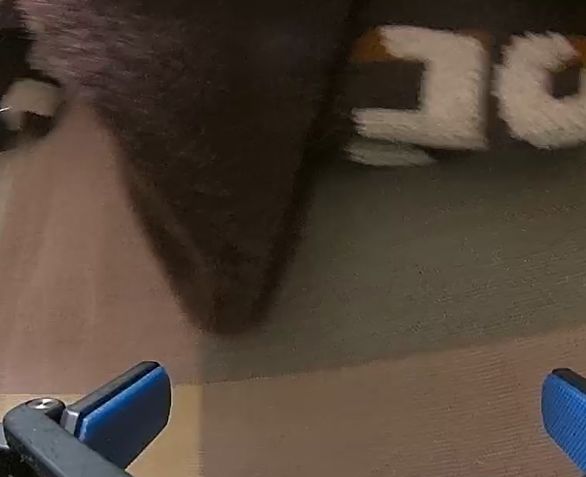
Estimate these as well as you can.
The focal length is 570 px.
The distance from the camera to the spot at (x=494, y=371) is 18.3 centimetres.
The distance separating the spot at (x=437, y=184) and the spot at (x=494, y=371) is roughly 7.6 centimetres.
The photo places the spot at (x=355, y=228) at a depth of 22.9 centimetres.
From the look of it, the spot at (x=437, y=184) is 21.9 centimetres from the camera.
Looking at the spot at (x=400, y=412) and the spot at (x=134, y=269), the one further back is the spot at (x=134, y=269).
